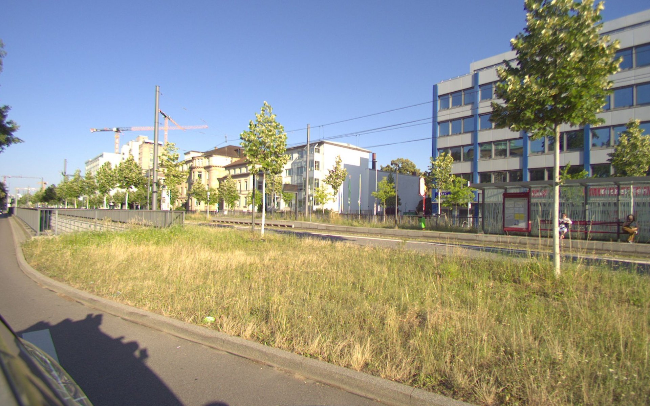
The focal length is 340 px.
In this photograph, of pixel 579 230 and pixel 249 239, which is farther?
pixel 579 230

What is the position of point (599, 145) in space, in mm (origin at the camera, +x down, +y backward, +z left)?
(-5901, -36769, -30395)

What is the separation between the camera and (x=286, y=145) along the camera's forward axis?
1362 cm

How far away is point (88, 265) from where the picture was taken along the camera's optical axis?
8204 millimetres

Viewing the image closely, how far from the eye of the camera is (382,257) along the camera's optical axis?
8.81 metres

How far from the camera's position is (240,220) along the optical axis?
1593 inches

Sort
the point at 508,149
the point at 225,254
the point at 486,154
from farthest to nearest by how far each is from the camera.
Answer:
the point at 486,154, the point at 508,149, the point at 225,254

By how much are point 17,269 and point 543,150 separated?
45982 millimetres

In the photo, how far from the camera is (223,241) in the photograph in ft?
41.2

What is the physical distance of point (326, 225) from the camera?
91.5 feet

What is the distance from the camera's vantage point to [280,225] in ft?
96.6

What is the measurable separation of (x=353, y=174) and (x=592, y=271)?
192ft

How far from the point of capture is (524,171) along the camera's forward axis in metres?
35.2

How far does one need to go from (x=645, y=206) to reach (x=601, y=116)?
43.0 ft

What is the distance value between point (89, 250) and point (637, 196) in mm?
21670

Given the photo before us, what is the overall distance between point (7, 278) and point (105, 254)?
2.49 m

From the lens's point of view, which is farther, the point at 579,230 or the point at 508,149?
the point at 508,149

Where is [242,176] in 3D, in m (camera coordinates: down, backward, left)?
(-5.70, -78.42, 17.93)

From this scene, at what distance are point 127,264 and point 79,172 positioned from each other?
52.1 meters

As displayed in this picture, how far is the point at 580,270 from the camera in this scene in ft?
19.0

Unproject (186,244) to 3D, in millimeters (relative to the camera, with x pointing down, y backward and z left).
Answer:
(1406, -11568, 4588)

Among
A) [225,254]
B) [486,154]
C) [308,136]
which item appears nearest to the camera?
[225,254]
